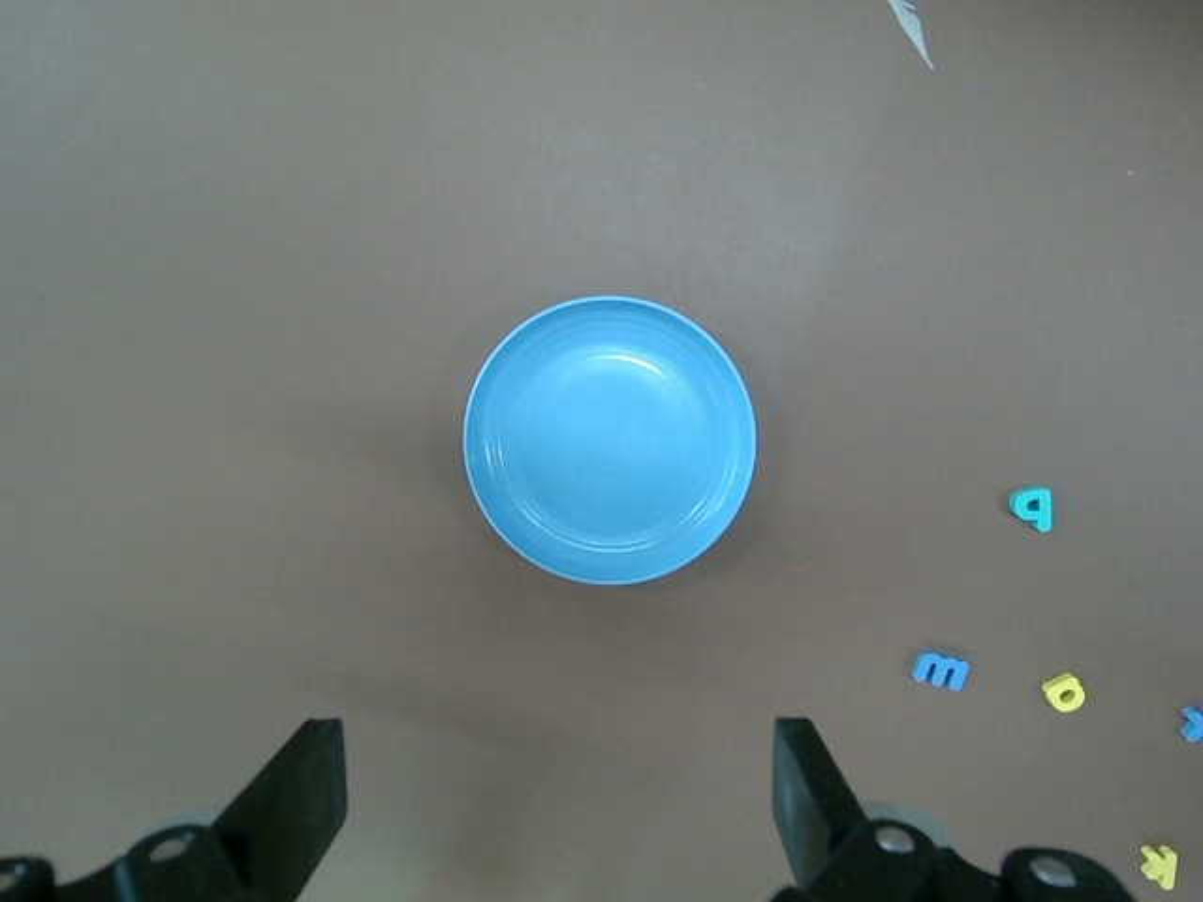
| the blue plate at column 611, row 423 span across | 195 millimetres |
